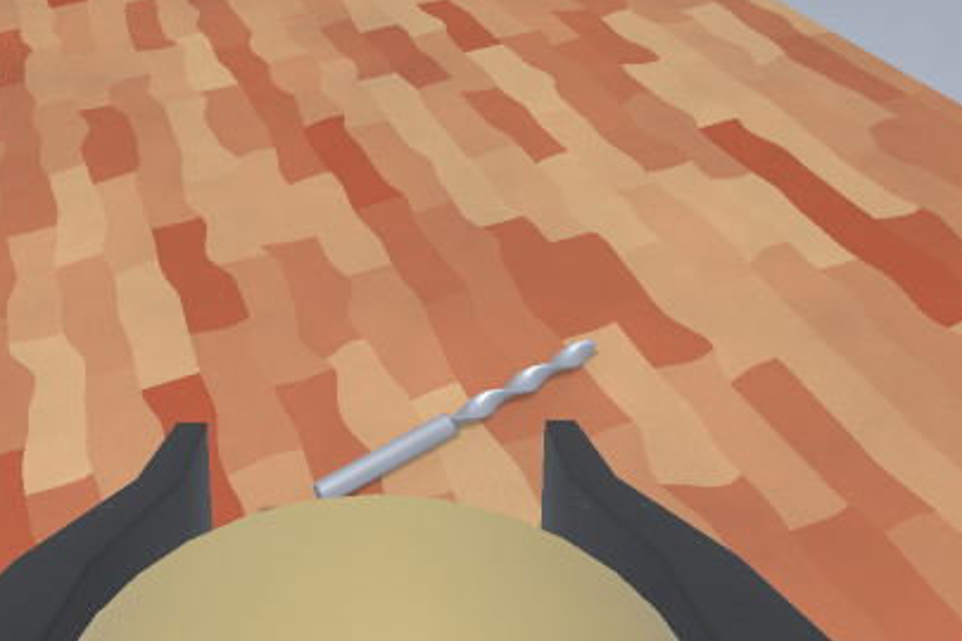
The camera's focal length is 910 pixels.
[request] What about pixel (402, 371), within 100 mm of the jaw tips? Answer yes or no.
[reply] yes
[request] How much lateral travel brings the tool tip in line with the drill bit?
[reply] Maybe 16 mm right.
[request] If the hand keeps moving straight where it points, how far until the fingertips are level with the drill bit?
[reply] The drill bit: 35 mm.
